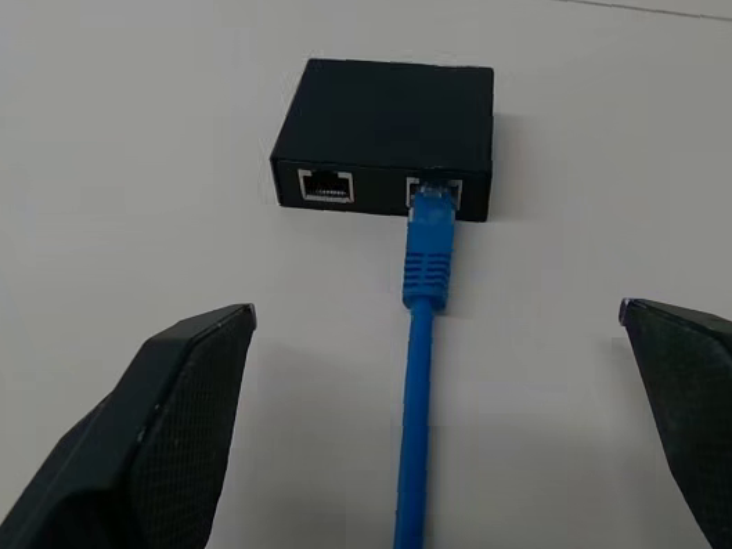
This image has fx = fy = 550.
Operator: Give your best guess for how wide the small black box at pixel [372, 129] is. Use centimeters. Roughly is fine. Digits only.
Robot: 5
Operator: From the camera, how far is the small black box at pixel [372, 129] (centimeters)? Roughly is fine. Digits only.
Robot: 14
